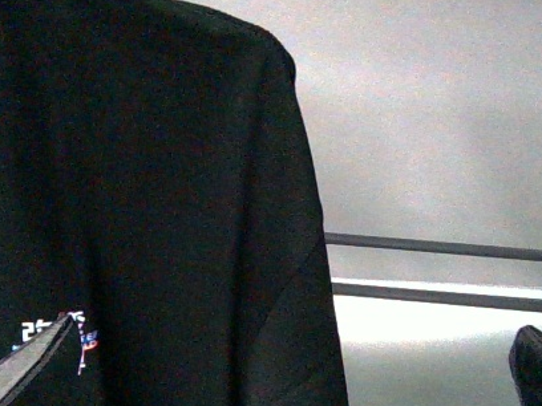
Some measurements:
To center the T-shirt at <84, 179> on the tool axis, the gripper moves 8.6 centimetres left and 3.6 centimetres down.
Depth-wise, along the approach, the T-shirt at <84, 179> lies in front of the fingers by 15.6 centimetres.
